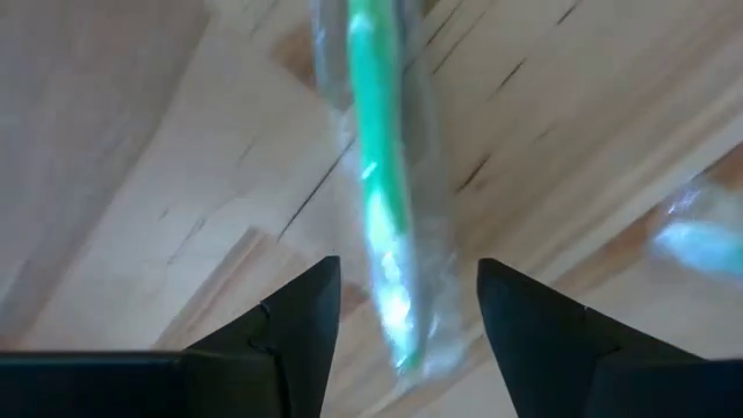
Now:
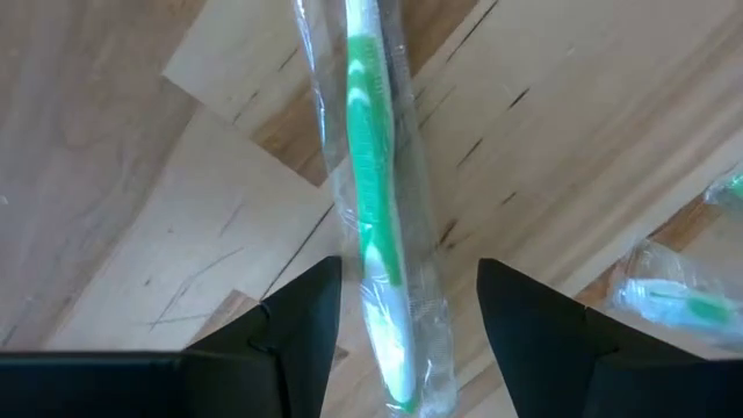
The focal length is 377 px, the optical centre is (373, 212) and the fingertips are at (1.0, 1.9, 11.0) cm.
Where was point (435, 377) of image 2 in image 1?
[442, 331]
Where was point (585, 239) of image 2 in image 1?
[627, 178]
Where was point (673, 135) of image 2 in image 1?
out of view
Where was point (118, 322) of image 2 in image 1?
[132, 261]
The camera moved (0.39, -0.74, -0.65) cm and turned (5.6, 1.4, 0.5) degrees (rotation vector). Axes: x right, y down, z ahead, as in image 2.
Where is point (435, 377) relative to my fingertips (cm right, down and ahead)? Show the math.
In image 1: (442, 331)
Lens distortion: small
Corrected for the turn = (442, 331) rotated by (-5.6, -1.4, -0.5) degrees = (436, 372)
Disparity in y = 372 - 377 = -5 px, too small to triangulate
Depth by eye ≈ 13.2 cm
Right of the camera = (x - centre x) · depth / focal length = (435 - 373) · 13.2 / 377 = 2.2 cm
Down from the camera = (y - centre y) · depth / focal length = (377 - 212) · 13.2 / 377 = 5.8 cm
Offset = (right, down, depth) - fingertips = (2.2, 5.8, 13.2) - (1.0, 1.9, 11.0) = (1.2, 3.9, 2.2) cm
Between the fingers? no
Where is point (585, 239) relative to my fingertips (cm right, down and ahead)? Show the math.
In image 1: (627, 178)
Lens distortion: small
Corrected for the turn = (627, 178) rotated by (-5.6, -1.4, -0.5) degrees = (613, 213)
Disparity in x = 613 - 585 = 28 px
Pixels from centre = 613 - 373 = 240 px
Depth = (focal length · move right - pixels from centre · move ahead) / disparity = (377 · 0.39 - 240 · (-0.65)) / 28 = (147.03 - (-156)) / 28 = 303.03 / 28 = 10.8 cm
Right of the camera = (x - centre x) · depth / focal length = (585 - 373) · 10.8 / 377 = 6.1 cm
Down from the camera = (y - centre y) · depth / focal length = (239 - 212) · 10.8 / 377 = 0.8 cm
Offset = (right, down, depth) - fingertips = (6.1, 0.8, 10.8) - (1.0, 1.9, 11.0) = (5.1, -1.1, -0.2) cm
Between the fingers? no
